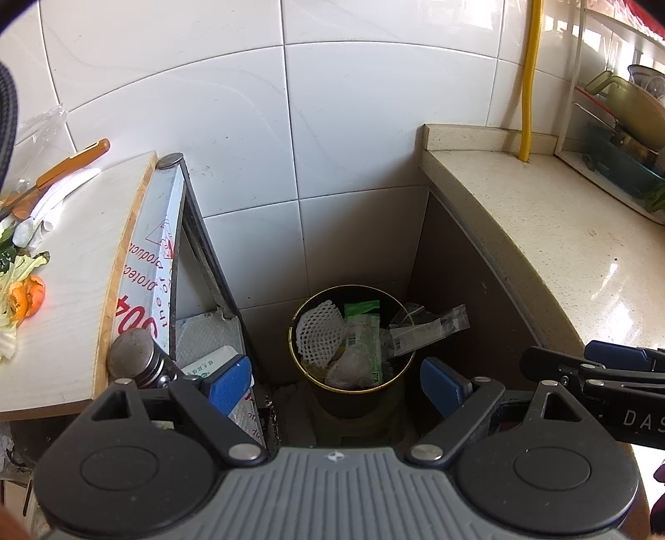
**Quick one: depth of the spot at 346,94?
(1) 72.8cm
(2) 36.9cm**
2

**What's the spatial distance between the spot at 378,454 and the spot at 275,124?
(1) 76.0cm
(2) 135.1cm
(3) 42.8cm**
3

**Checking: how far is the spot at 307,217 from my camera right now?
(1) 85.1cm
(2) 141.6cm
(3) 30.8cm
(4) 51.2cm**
4

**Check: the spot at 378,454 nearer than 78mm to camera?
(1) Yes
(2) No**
1

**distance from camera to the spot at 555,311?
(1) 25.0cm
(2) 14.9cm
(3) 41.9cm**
1

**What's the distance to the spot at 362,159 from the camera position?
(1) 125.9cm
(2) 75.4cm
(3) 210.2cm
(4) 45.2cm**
4

